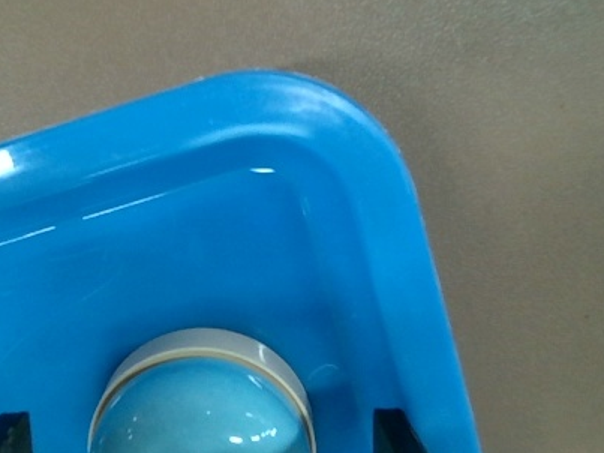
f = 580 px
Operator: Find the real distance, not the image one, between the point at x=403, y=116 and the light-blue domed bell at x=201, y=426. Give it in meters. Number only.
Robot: 0.095
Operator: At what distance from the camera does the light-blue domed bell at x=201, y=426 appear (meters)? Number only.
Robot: 0.138
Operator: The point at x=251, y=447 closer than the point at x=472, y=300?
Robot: yes
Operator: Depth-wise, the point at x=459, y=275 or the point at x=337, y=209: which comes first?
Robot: point at x=337, y=209
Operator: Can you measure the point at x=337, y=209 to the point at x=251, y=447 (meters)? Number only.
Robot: 0.061
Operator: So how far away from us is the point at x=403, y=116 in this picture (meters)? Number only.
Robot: 0.159
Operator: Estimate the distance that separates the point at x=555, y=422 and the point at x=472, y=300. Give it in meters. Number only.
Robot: 0.046
